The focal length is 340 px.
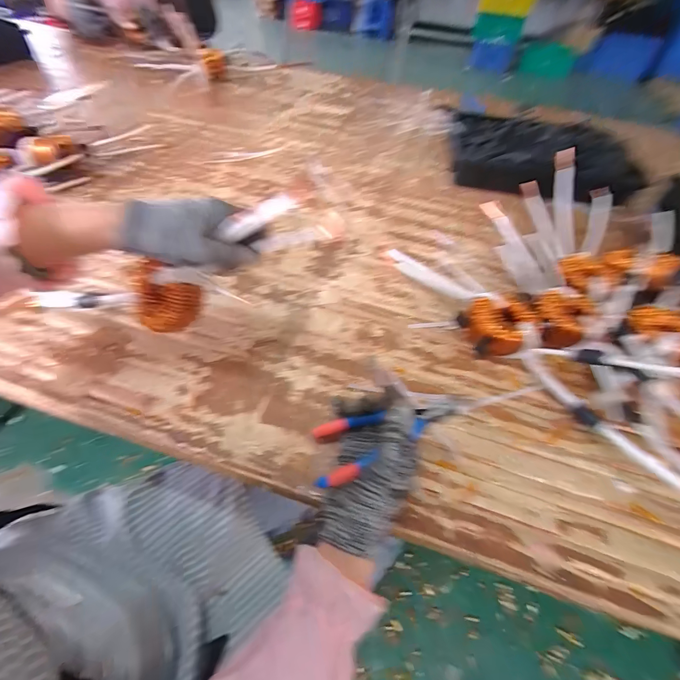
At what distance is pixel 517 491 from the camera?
0.334 metres

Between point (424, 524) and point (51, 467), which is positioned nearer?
point (424, 524)

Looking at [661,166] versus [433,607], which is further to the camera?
[433,607]

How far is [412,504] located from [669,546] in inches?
9.37

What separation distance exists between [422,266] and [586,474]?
329 millimetres

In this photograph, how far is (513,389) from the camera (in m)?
0.403

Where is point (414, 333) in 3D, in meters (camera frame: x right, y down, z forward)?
(0.098, -0.008, 0.447)

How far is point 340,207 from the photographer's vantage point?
24.03 inches

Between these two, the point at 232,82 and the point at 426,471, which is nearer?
the point at 426,471

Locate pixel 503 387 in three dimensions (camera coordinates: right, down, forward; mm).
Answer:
(195, 57, 404)

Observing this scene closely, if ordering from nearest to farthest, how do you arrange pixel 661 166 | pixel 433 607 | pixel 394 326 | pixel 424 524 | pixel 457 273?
1. pixel 424 524
2. pixel 394 326
3. pixel 457 273
4. pixel 661 166
5. pixel 433 607

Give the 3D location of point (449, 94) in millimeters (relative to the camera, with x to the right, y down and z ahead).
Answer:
(305, -685, 946)

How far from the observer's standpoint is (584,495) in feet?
1.100

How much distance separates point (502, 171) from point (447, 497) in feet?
1.956

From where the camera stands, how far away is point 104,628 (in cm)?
30.0

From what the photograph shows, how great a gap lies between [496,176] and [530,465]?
0.536 m

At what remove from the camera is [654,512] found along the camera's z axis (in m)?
0.330

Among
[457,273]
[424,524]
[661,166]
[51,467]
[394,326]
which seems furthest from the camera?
[51,467]

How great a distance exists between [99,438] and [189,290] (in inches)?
35.33

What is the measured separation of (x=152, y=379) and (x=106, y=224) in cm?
17.2

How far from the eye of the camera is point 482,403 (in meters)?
0.389

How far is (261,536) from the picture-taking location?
440 mm

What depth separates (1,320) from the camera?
16.11 inches
